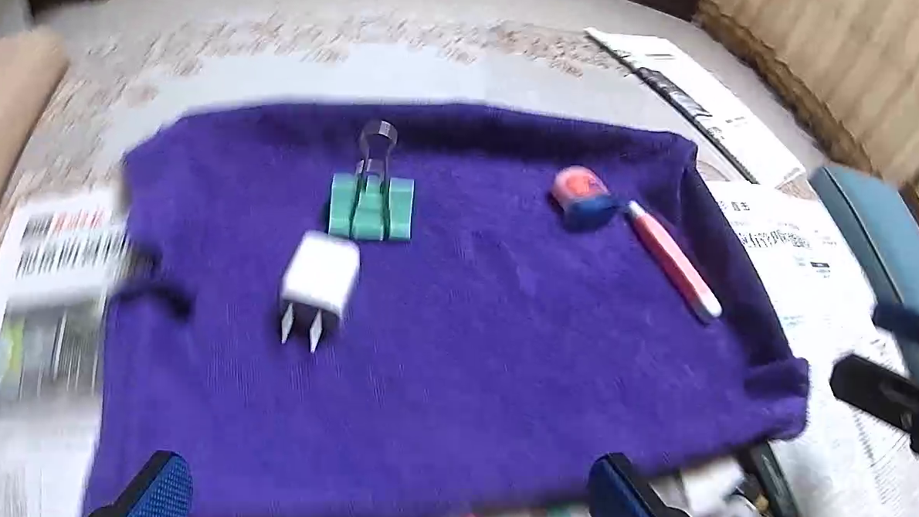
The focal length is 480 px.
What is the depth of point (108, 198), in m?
0.24
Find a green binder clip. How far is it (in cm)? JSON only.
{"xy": [369, 203], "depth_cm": 22.7}
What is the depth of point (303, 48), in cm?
33.8
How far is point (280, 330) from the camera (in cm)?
20.4
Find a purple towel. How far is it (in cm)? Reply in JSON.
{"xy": [503, 350], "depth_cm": 21.3}
